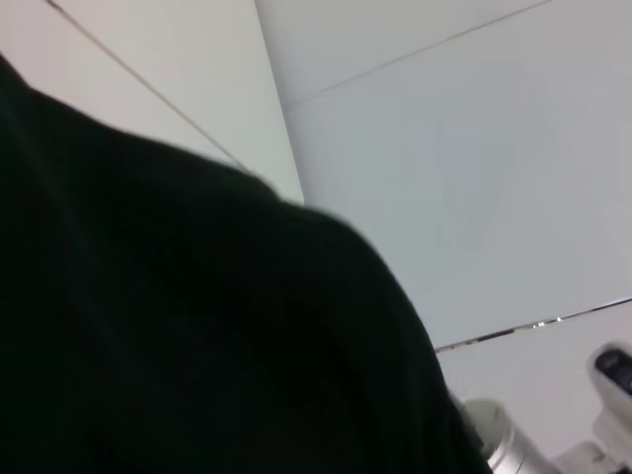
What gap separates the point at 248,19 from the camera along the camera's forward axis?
2.460ft

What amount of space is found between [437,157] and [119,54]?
1.383 ft

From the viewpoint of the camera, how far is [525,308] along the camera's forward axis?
0.644 metres

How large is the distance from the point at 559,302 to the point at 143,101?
0.469m

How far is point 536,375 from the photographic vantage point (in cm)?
62.8

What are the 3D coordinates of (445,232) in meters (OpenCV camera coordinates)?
(0.156, -0.009, 0.685)

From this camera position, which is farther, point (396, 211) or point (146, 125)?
point (396, 211)

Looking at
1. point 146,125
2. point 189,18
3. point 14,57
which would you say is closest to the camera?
point 14,57

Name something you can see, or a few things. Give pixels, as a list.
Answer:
- shirt (179,317)

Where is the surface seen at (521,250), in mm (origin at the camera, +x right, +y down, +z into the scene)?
(231, 11, 657)

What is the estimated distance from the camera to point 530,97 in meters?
0.685

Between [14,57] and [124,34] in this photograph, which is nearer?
[14,57]

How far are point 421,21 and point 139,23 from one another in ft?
1.382

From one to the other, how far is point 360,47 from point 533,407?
46.7 centimetres

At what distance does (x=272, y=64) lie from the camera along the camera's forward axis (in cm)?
79.7

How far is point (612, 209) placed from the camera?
637mm

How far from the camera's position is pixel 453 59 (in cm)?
72.1

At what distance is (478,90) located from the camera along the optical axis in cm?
70.5
